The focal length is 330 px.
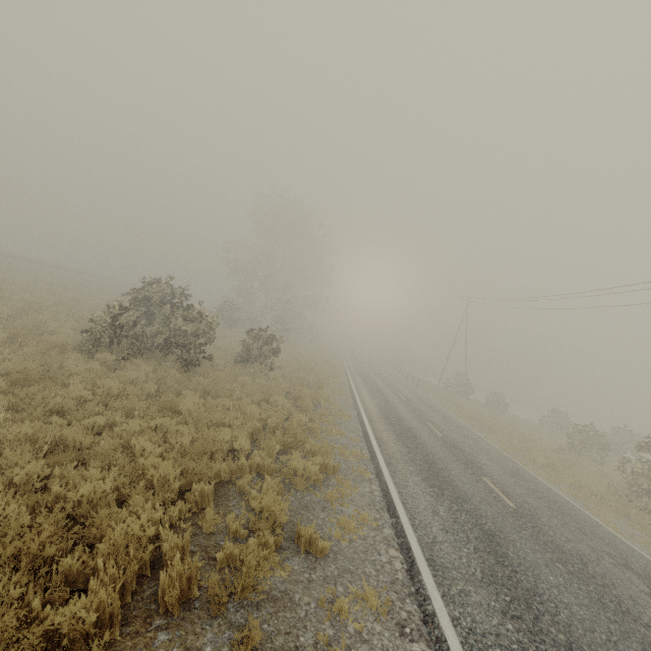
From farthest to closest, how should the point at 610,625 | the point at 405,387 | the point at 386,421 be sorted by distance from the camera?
the point at 405,387 > the point at 386,421 > the point at 610,625

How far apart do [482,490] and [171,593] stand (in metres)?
8.83

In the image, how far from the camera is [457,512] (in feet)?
25.3

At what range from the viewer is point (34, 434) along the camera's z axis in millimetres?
5848

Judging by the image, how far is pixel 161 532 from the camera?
180 inches

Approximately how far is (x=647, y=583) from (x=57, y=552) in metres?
11.0

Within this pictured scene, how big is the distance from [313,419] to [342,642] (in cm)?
800

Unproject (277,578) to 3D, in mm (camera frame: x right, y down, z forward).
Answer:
(-676, 3537, 4555)

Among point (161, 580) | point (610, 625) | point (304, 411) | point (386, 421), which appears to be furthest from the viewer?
point (386, 421)

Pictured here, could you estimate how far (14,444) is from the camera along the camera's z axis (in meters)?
5.63

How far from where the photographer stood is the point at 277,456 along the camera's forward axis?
8.37 meters

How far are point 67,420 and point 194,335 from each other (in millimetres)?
7108

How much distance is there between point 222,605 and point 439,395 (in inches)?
1221

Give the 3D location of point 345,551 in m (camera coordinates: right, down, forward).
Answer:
(0.34, 3.84, 5.52)

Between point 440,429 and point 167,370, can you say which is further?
point 440,429

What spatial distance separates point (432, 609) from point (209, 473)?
4309mm

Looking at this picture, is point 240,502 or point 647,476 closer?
point 240,502

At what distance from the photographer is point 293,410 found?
38.2ft

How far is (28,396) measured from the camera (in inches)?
286

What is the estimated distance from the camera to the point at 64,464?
17.0 feet

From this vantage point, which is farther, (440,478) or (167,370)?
(167,370)

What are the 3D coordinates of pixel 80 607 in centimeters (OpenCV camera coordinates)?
(-247, 285, 329)
